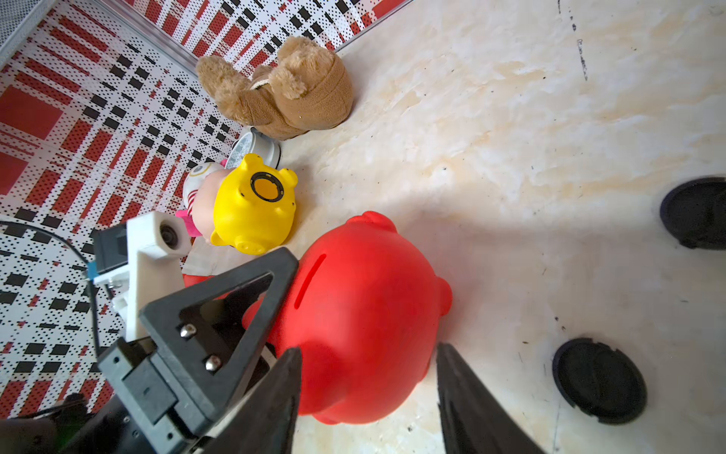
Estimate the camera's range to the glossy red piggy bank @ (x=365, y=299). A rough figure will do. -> approximately 0.12 metres
